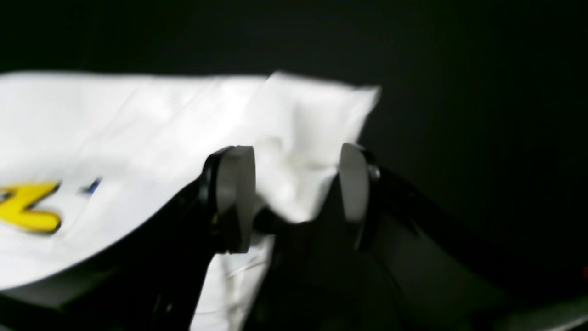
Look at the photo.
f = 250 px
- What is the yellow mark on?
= The yellow mark is on the white fabric.
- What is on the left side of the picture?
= It is a white piece of fabric, possibly a t-shirt, with a yellow print on it.
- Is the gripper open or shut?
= Open
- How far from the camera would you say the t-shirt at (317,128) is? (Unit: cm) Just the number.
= 24.2
